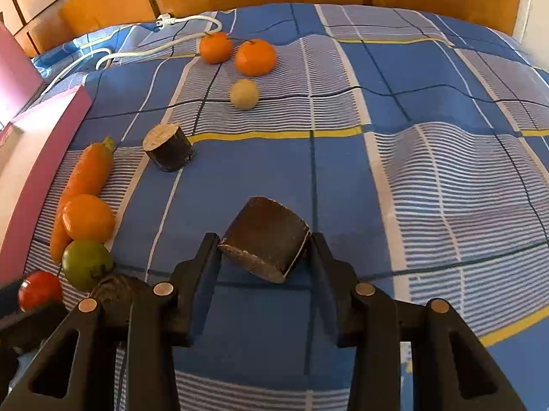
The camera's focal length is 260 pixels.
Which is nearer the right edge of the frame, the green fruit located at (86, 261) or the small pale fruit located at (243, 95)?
the small pale fruit
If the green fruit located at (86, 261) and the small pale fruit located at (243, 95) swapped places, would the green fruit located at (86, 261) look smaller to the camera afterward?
yes
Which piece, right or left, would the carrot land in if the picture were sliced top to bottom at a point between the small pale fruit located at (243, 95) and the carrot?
left
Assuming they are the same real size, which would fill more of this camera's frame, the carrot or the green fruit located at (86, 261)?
the green fruit
